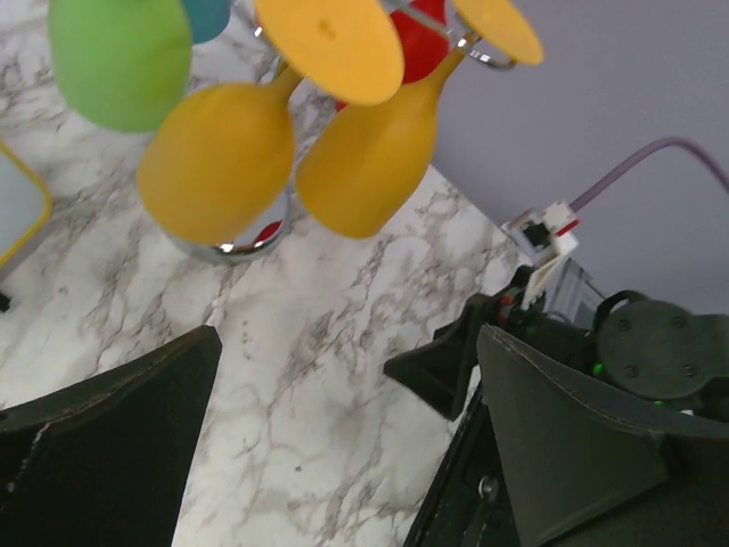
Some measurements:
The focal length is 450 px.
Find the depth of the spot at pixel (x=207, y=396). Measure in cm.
14.0 centimeters.
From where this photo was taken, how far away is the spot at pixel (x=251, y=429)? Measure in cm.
43.7 centimeters.
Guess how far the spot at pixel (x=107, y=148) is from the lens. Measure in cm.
46.8 centimeters.
